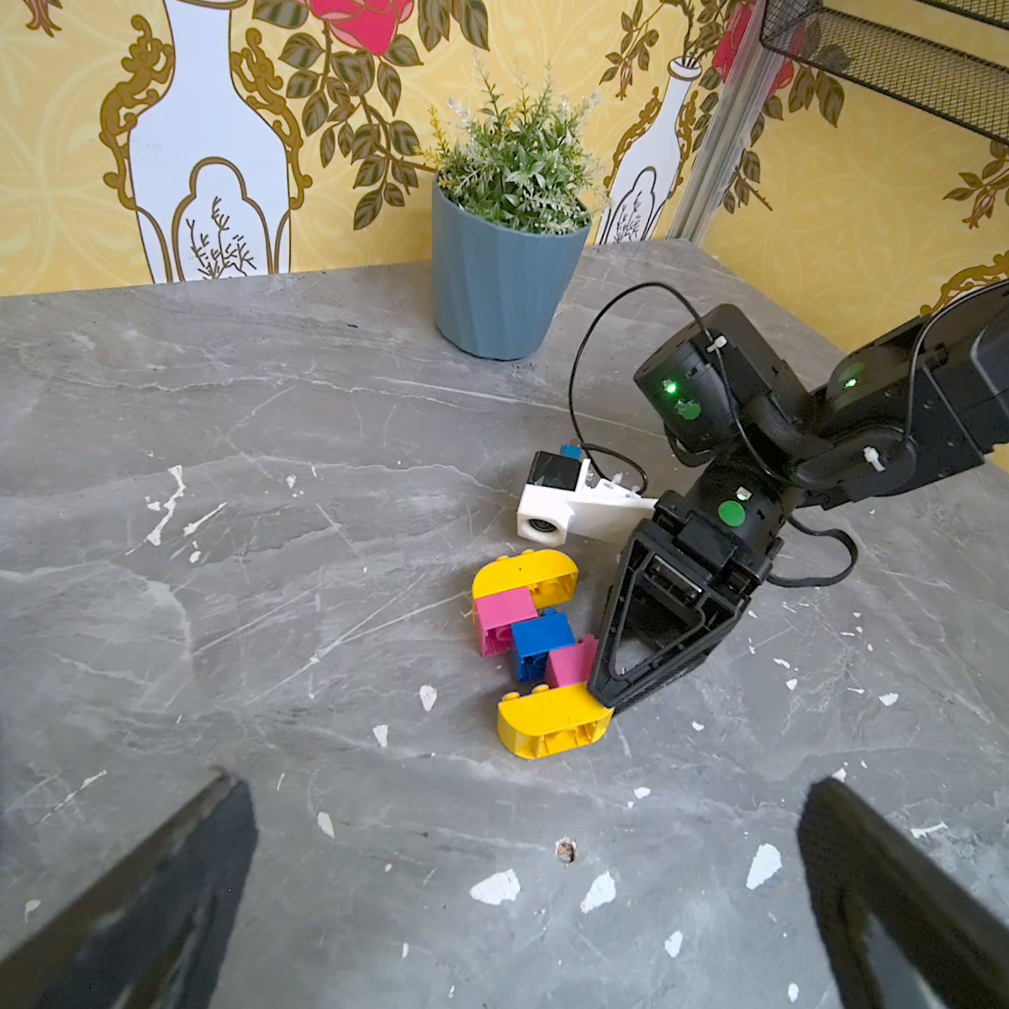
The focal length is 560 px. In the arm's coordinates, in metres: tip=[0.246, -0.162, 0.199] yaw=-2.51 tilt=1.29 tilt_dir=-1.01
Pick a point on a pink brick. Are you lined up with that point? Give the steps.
Pink brick: at (499, 611)
Spot straight below the gripper: (414, 990)
Gap right in the picture ~ 0.024 m
Gap up in the picture ~ 0.146 m
Picture right, in the arm's axes = (cos(yaw), sin(yaw)) = (cos(-2.51), sin(-2.51)) = (-0.807, -0.590)
Picture up, in the arm's axes = (-sin(yaw), cos(yaw)) = (0.590, -0.807)
Move = gap right * picture right + gap up * picture up = 0.024 * (-0.807, -0.590) + 0.146 * (0.590, -0.807) = (0.067, -0.132) m
New position = tip + move = (0.246, -0.162) + (0.067, -0.132) = (0.313, -0.294) m
Distance to move = sqrt(0.067**2 + (-0.132)**2) = 0.148 m
Lined up (within 0.02 m)? 0.148 >= 0.02, so no
